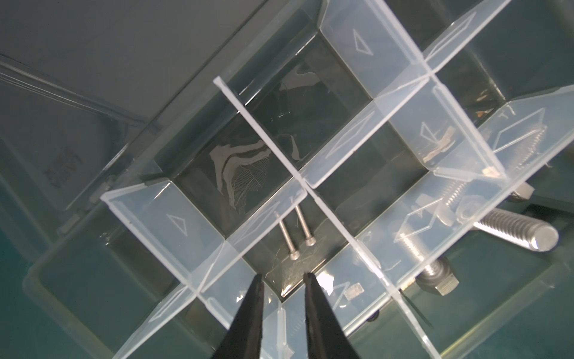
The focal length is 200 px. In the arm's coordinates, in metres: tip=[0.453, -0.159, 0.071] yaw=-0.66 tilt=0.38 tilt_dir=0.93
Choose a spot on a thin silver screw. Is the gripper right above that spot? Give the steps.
Thin silver screw: at (515, 231)
Spot straight below the gripper: (283, 238)
Offset right in the image ≈ 0.131 m
Offset up in the image ≈ 0.019 m
Image right, in the arm's axes = (cos(yaw), sin(yaw)) = (cos(-0.66), sin(-0.66)) = (0.790, -0.613)
Image up, in the arm's axes = (-sin(yaw), cos(yaw)) = (0.613, 0.790)
Move = offset right * image right + offset up * image up = 0.131 * (0.790, -0.613) + 0.019 * (0.613, 0.790) = (0.115, -0.065) m
Goal = tip + move = (0.453, -0.159) + (0.115, -0.065) = (0.568, -0.224) m
Distance to move = sqrt(0.115^2 + (-0.065)^2) = 0.132 m
Lined up (within 0.02 m)? 0.132 >= 0.02, so no
